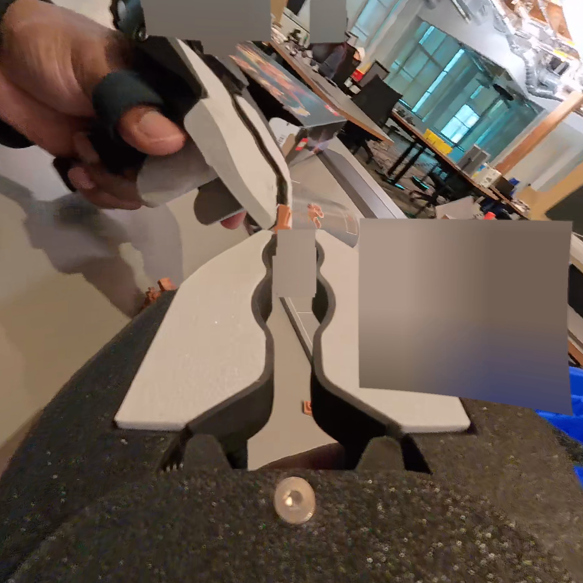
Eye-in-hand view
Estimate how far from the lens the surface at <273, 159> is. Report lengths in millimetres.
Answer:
164 mm
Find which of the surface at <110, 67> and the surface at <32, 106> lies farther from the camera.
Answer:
the surface at <32, 106>
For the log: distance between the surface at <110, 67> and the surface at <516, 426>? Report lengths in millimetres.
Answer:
198 mm
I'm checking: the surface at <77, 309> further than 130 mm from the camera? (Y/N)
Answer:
Y
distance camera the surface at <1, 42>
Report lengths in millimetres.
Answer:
163 mm
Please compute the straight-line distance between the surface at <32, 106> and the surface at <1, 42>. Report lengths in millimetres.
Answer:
31 mm
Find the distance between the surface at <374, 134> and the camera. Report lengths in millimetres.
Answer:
2508 mm
